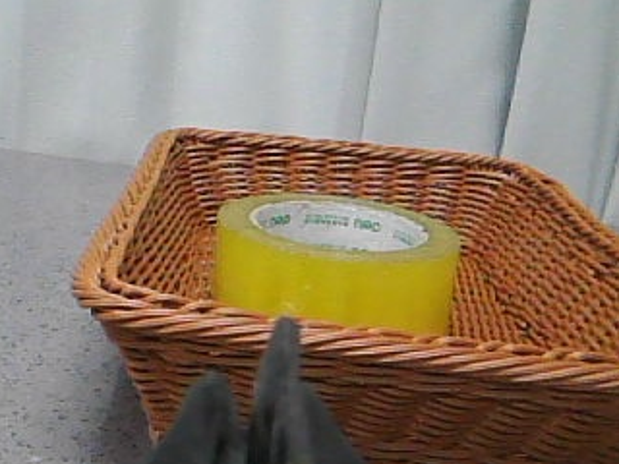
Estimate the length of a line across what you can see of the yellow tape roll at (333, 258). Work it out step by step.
Actual size ≈ 10.2 cm
Opposite edges: (217, 243), (452, 276)
Apparent size = √((452 − 217)² + (276 − 243)²) = 237 px
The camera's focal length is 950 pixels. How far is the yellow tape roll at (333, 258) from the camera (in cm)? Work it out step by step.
Distance = focal length × actual size / apparent size = 950 × 10.2 / 237 = 40.9 cm
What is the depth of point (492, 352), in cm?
29.8
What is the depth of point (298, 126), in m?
0.78
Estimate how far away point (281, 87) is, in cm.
77.5
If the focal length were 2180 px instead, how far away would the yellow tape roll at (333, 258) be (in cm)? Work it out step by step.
Distance = focal length × actual size / apparent size = 2180 × 10.2 / 237 = 93.8 cm
